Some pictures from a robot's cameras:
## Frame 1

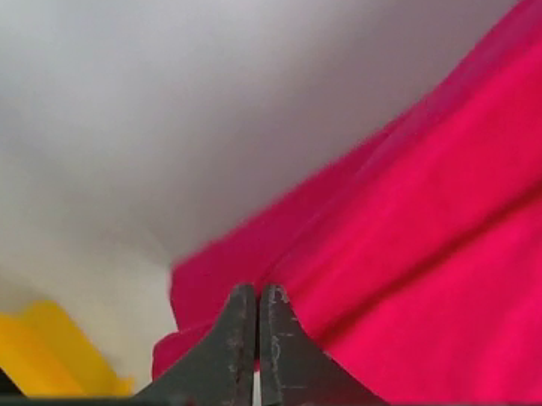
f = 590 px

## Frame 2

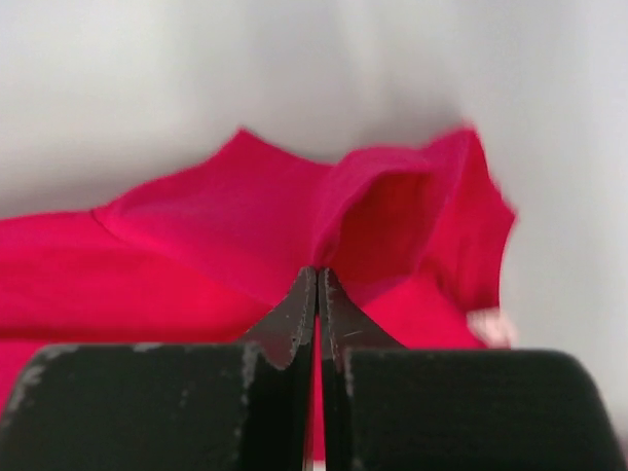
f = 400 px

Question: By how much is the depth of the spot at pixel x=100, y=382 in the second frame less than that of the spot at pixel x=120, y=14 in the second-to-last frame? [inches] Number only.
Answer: 7.5

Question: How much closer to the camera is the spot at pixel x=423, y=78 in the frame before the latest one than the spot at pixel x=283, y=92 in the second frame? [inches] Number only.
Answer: 1.8

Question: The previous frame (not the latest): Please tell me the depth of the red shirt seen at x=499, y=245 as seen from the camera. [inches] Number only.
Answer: 9.2

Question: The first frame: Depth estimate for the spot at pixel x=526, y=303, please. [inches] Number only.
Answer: 9.4

